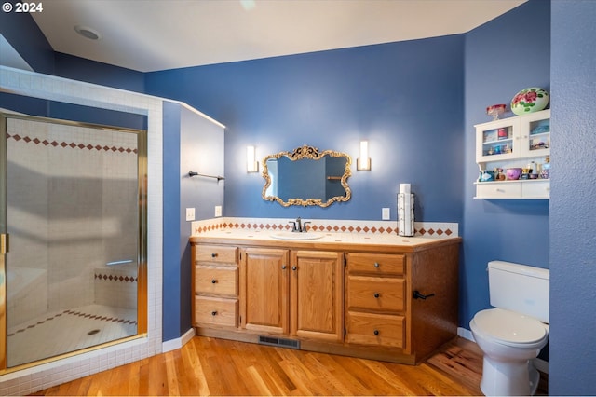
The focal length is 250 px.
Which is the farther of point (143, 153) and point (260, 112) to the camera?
point (260, 112)

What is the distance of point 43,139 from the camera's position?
1.95 m

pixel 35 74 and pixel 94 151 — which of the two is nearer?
pixel 35 74

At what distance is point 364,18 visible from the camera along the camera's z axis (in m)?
2.04

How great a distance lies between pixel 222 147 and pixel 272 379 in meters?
2.14

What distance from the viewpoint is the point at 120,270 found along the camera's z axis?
2.38 metres

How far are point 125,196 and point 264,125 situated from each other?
146cm

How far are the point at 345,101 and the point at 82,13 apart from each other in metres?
2.33

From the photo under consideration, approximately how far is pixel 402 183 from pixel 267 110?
5.12 ft

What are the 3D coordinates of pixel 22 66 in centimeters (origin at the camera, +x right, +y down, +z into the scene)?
(-218, -104, 196)

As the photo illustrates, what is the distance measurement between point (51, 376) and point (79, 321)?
70 centimetres

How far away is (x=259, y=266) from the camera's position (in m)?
2.03

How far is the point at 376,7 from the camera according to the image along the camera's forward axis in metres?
1.93

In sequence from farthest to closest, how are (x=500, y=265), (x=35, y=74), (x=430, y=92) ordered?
(x=430, y=92) → (x=500, y=265) → (x=35, y=74)

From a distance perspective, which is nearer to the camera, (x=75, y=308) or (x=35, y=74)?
(x=35, y=74)

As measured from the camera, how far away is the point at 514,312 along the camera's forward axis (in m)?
1.76

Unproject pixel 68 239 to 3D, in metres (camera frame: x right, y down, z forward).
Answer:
(-2.18, 0.39, 2.35)

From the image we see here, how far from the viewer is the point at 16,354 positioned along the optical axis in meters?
1.62

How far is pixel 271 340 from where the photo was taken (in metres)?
2.08

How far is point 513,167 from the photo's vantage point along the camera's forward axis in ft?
6.10

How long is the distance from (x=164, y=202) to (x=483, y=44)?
2.97 m

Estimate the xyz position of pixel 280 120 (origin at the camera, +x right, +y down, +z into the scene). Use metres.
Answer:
(-0.18, -0.82, 2.61)

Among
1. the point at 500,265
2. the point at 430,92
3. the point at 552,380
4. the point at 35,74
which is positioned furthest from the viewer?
the point at 430,92
